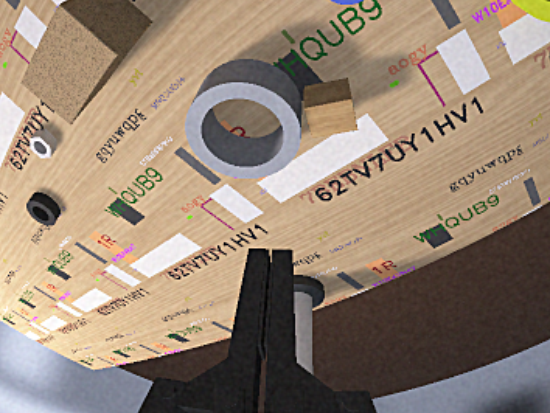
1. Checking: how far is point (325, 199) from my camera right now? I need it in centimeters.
44.7 cm.
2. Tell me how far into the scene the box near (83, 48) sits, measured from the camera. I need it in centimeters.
24.0 cm.
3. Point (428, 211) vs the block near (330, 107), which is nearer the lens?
The block near (330, 107).
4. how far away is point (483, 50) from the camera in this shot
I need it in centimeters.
28.7 cm.
